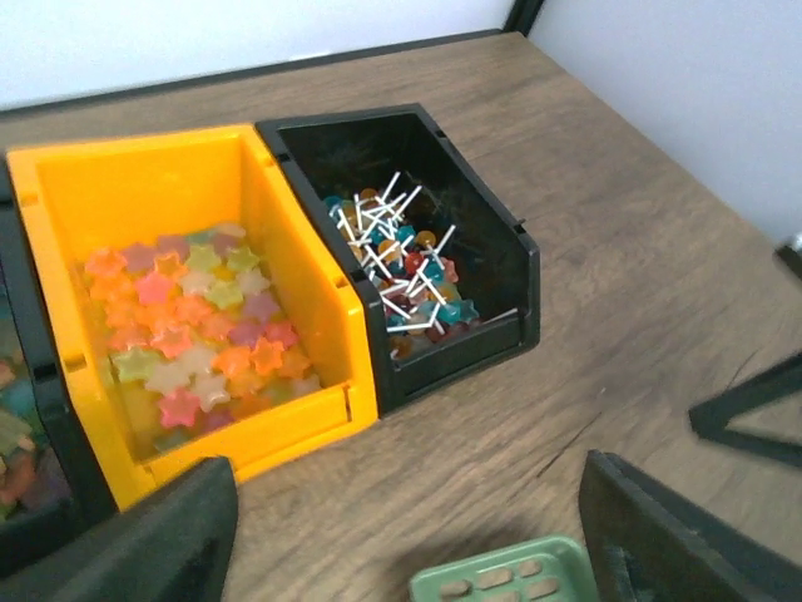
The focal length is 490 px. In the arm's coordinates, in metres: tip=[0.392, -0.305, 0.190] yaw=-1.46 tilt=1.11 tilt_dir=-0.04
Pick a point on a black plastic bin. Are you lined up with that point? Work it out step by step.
Black plastic bin: pixel (341, 153)
Where the gripper would land if lowered vertically: (306, 596)
Error right in the picture ≈ -0.013 m (measured parallel to the ground, though from here the point appears right of the landing spot)
Error up in the picture ≈ 0.252 m
Picture right, in the arm's axes = (cos(yaw), sin(yaw)) = (cos(-1.46), sin(-1.46)) = (0.111, -0.994)
Picture up, in the arm's axes = (-sin(yaw), cos(yaw)) = (0.994, 0.111)
Move = error right × picture right + error up × picture up = -0.013 × (0.111, -0.994) + 0.252 × (0.994, 0.111) = (0.249, 0.041) m
Goal = tip + move = (0.392, -0.305) + (0.249, 0.041) = (0.641, -0.264) m
Length of the move = √(0.249² + 0.041²) = 0.252 m
Lined up (within 0.02 m)? 0.252 ≥ 0.02, so no
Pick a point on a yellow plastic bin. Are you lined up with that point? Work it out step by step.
Yellow plastic bin: pixel (90, 197)
Where the gripper would land if lowered vertically: (306, 596)
Error right in the picture ≈ -0.140 m
Error up in the picture ≈ 0.171 m
Picture right, in the arm's axes = (cos(yaw), sin(yaw)) = (cos(-1.46), sin(-1.46)) = (0.111, -0.994)
Picture up, in the arm's axes = (-sin(yaw), cos(yaw)) = (0.994, 0.111)
Move = error right × picture right + error up × picture up = -0.140 × (0.111, -0.994) + 0.171 × (0.994, 0.111) = (0.154, 0.158) m
Goal = tip + move = (0.392, -0.305) + (0.154, 0.158) = (0.546, -0.147) m
Length of the move = √(0.154² + 0.158²) = 0.221 m
Lined up (within 0.02 m)? 0.221 ≥ 0.02, so no
